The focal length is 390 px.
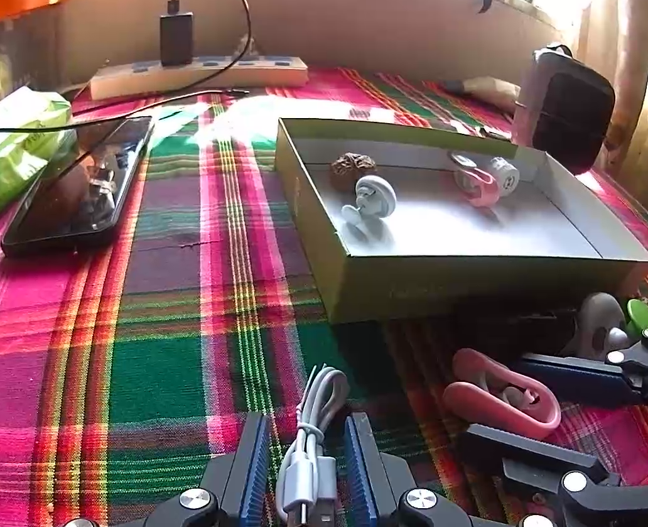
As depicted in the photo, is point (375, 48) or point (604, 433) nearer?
point (604, 433)

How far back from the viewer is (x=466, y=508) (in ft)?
0.352

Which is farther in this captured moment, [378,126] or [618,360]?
[378,126]

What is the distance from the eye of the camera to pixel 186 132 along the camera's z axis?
0.960 ft

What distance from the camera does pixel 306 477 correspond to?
95 mm

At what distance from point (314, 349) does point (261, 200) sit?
10.8 centimetres

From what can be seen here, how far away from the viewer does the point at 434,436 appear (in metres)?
0.128

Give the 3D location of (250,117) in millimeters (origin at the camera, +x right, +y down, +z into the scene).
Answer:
(-63, -133, 327)

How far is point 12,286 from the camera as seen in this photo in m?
0.150

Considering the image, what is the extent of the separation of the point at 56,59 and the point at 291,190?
20.46 inches

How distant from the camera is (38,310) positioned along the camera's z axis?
0.465 feet

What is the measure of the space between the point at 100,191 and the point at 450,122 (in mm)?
378

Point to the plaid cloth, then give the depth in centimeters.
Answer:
(11, 390), 11.1 centimeters

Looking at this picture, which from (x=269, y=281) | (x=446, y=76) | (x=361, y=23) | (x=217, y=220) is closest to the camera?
(x=269, y=281)

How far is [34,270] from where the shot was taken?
0.160 m

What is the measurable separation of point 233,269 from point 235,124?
0.604 ft

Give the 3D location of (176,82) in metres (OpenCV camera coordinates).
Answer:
(-0.162, -0.213, 0.386)

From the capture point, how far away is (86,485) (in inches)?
3.67
